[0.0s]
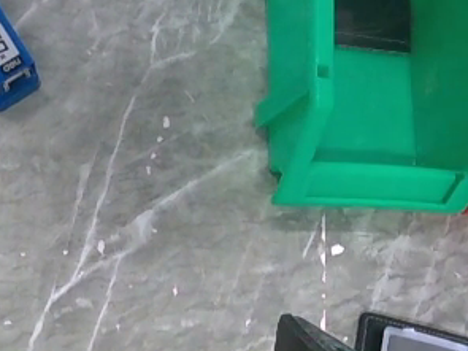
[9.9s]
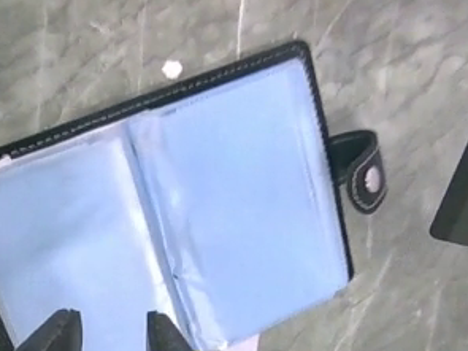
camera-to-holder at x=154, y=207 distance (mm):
220
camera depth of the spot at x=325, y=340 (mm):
279
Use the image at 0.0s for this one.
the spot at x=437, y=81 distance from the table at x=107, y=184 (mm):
214
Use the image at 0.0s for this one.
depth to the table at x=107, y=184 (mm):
347
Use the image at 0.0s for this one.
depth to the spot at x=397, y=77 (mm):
431
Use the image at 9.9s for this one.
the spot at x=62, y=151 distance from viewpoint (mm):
200
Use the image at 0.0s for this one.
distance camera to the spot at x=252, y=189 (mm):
379
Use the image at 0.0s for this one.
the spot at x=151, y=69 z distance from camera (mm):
373
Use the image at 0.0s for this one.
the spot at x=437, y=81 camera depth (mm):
413
